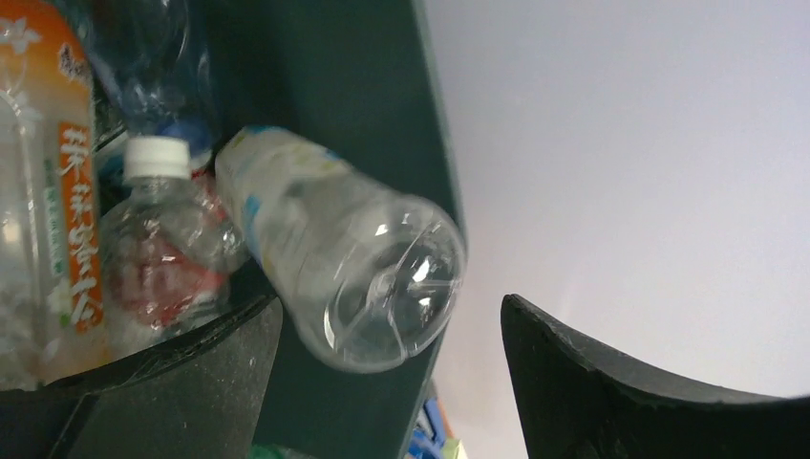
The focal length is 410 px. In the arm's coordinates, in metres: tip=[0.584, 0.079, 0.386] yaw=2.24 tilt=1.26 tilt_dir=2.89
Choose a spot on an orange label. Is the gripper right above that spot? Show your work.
Orange label: pixel (74, 134)
Going straight down, the gripper lands at: (335, 291)
Offset right in the picture ≈ -0.027 m
Offset up in the picture ≈ 0.058 m
Picture right, in the arm's axes = (cos(yaw), sin(yaw)) = (cos(2.24), sin(2.24)) = (-0.620, 0.784)
Picture up, in the arm's axes = (-sin(yaw), cos(yaw)) = (-0.784, -0.620)
Move = offset right × picture right + offset up × picture up = -0.027 × (-0.620, 0.784) + 0.058 × (-0.784, -0.620) = (-0.029, -0.057) m
New position = tip + move = (0.584, 0.079) + (-0.029, -0.057) = (0.555, 0.022) m
Length of the move = √((-0.029)² + (-0.057)²) = 0.064 m
Lined up (within 0.02 m)? 0.064 ≥ 0.02, so no
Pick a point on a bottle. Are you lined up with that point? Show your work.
Bottle: pixel (355, 246)
Going straight down, the gripper lands at: (335, 291)
Offset right in the picture ≈ 0.007 m
Offset up in the picture ≈ 0.016 m
Picture right, in the arm's axes = (cos(yaw), sin(yaw)) = (cos(2.24), sin(2.24)) = (-0.620, 0.784)
Picture up, in the arm's axes = (-sin(yaw), cos(yaw)) = (-0.784, -0.620)
Move = offset right × picture right + offset up × picture up = 0.007 × (-0.620, 0.784) + 0.016 × (-0.784, -0.620) = (-0.017, -0.004) m
New position = tip + move = (0.584, 0.079) + (-0.017, -0.004) = (0.567, 0.075) m
Length of the move = √((-0.017)² + (-0.004)²) = 0.017 m
Lined up (within 0.02 m)? 0.017 < 0.02, so yes
